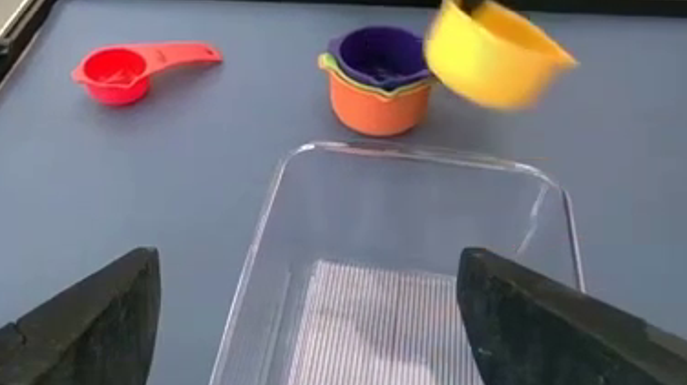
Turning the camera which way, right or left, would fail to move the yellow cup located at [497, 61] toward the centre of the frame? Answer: left
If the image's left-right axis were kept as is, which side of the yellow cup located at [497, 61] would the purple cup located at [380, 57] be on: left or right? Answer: left
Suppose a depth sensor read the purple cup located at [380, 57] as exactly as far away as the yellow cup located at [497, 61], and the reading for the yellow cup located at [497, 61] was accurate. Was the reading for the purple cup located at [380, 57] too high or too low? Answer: too low
